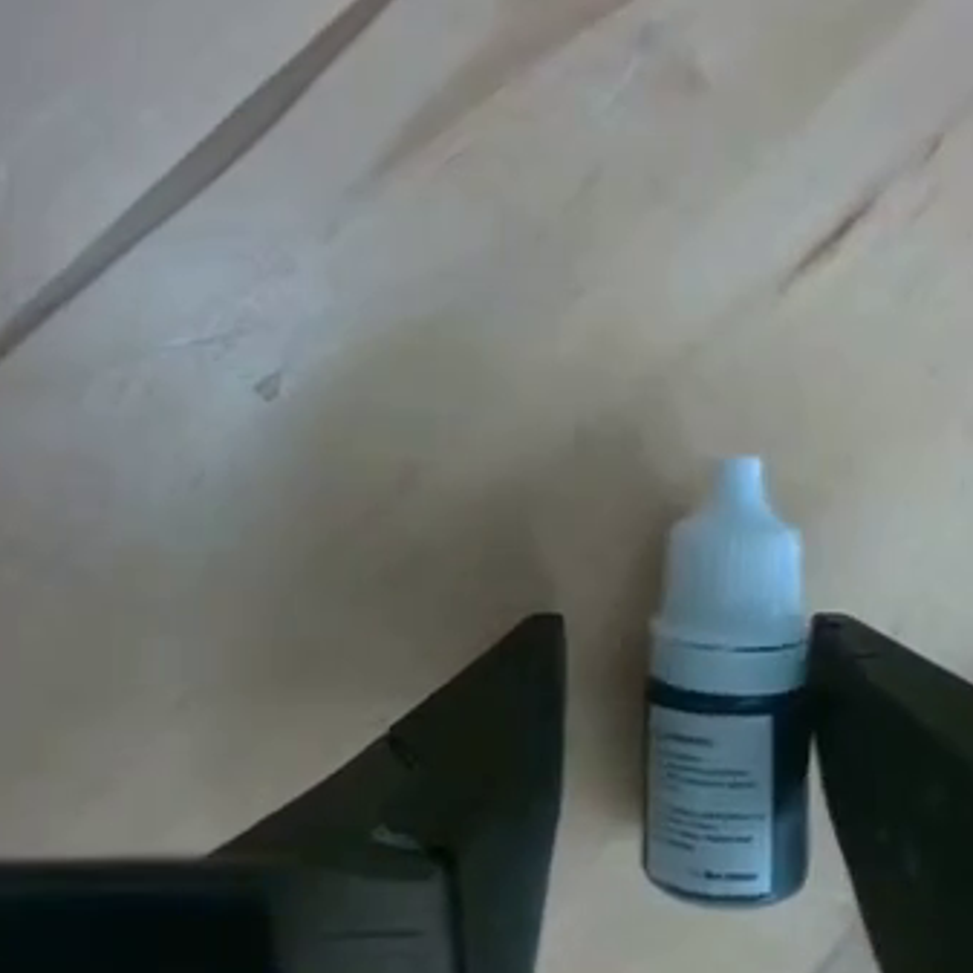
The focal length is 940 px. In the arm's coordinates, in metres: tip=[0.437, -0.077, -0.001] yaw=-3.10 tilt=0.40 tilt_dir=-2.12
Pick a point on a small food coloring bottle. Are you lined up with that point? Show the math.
Small food coloring bottle: at (729, 723)
Going straight down, the gripper lands at: (708, 667)
Gap right in the picture: about -0.002 m
Gap up in the picture: about -0.004 m
Picture right, in the arm's axes = (cos(yaw), sin(yaw)) = (cos(-3.10), sin(-3.10)) = (-0.999, -0.042)
Picture up, in the arm's axes = (-sin(yaw), cos(yaw)) = (0.042, -0.999)
Move = gap right * picture right + gap up * picture up = -0.002 * (-0.999, -0.042) + (-0.004) * (0.042, -0.999) = (0.002, 0.004) m
New position = tip + move = (0.437, -0.077) + (0.002, 0.004) = (0.439, -0.073) m
Distance to move = sqrt(0.002^2 + 0.004^2) = 0.004 m
Lined up (within 0.02 m)? 0.004 < 0.02, so yes
